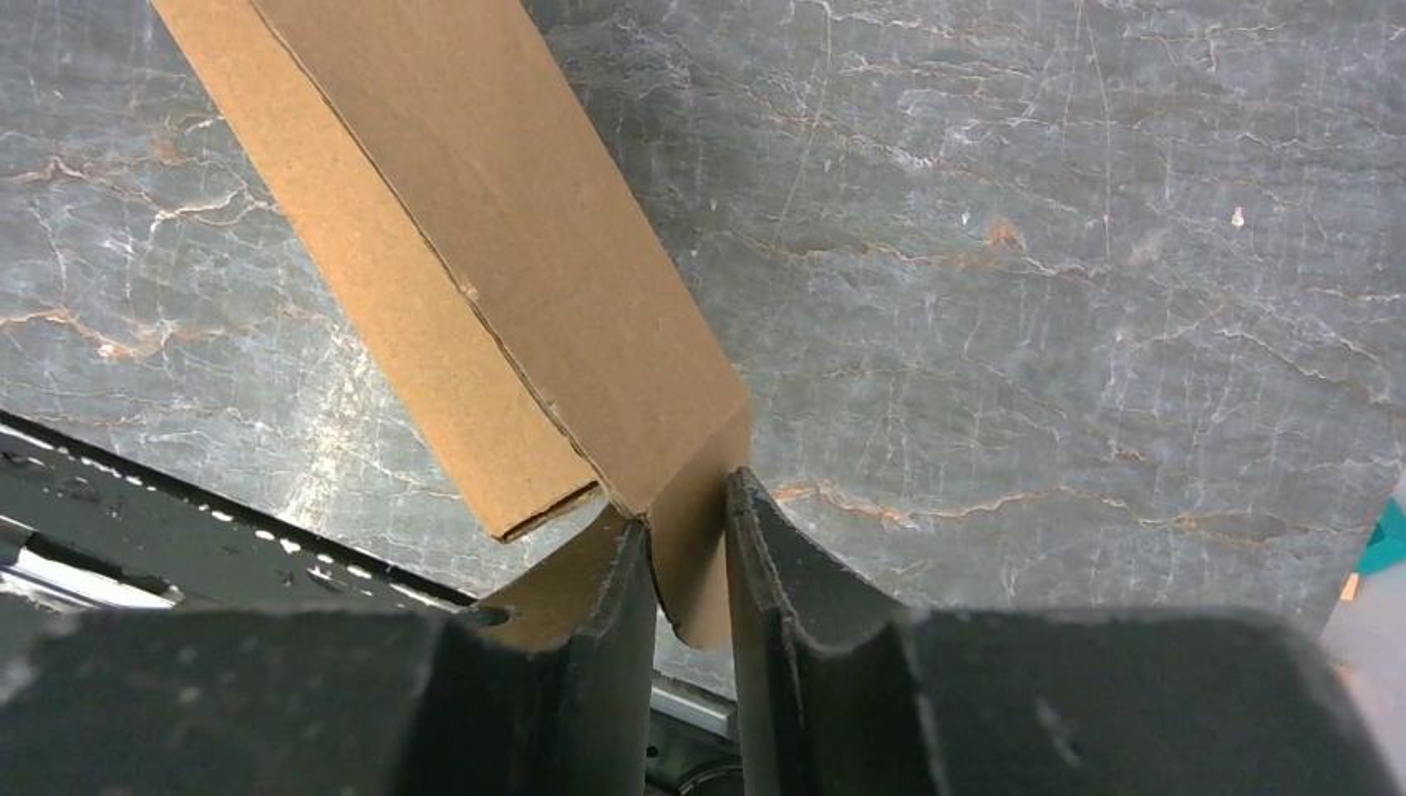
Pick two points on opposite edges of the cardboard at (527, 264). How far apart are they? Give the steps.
True size ≈ 6.4 cm
Edge pixels: (377, 359), (633, 199)
Size in pixels = √((633 - 377)² + (359 - 199)²) = 302 px
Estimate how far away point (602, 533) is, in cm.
10.6
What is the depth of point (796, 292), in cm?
34.3
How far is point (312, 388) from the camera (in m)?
0.328
